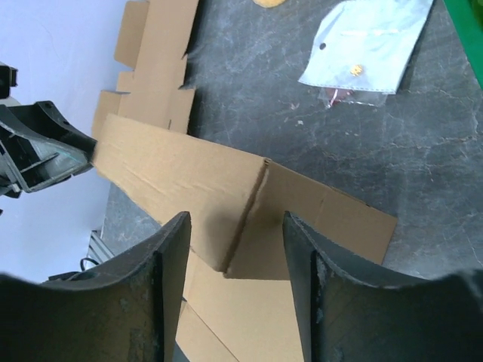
Is the direct distance between the glossy green tray near (465, 13) and the gripper's fingertips at most 30 cm? (Y/N) Y
For the glossy green tray near (465, 13), the stationary target, which direction must the cardboard near (237, 194) be moved horizontally in the image? right
In this photo, which way must the cardboard near (237, 194) travel vertically to reach the glossy green tray near (465, 13): up or down? up
